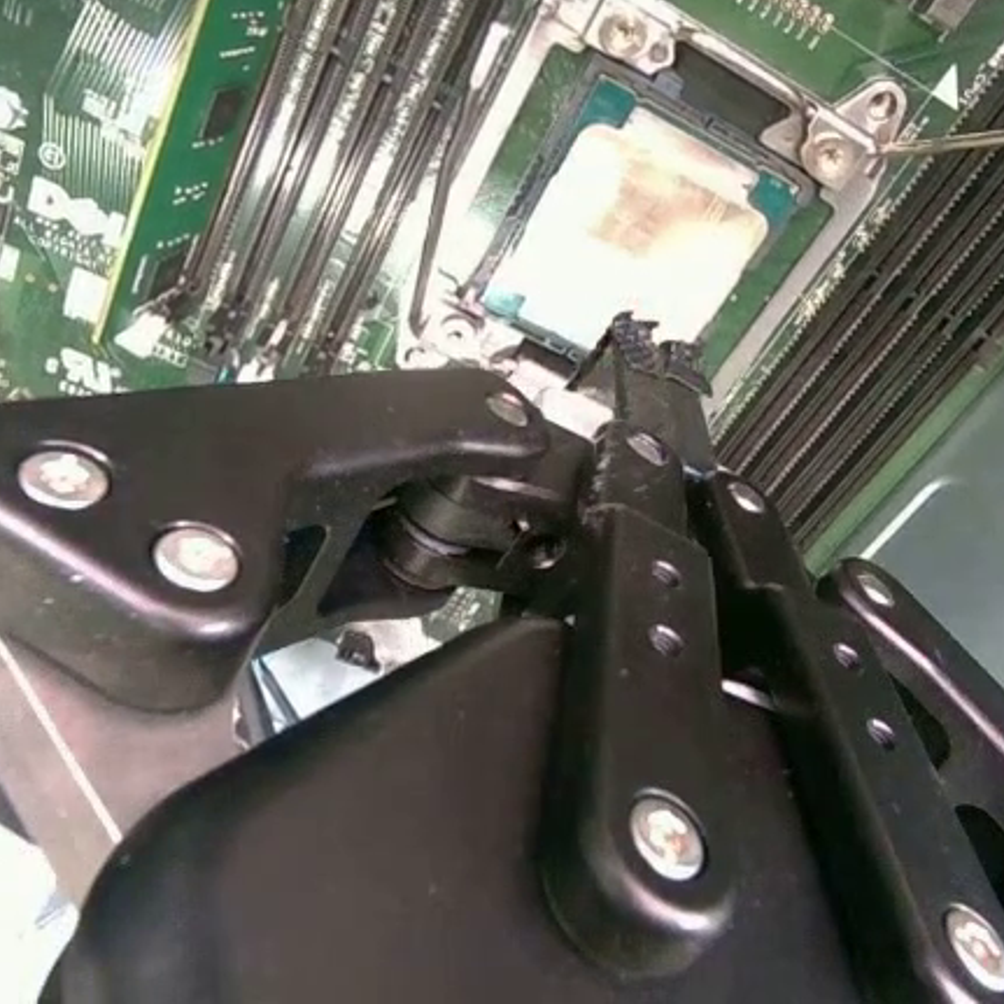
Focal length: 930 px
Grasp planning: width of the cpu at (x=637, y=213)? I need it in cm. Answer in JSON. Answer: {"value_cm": 4.3}
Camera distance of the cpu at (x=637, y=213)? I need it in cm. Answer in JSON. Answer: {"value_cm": 18.1}
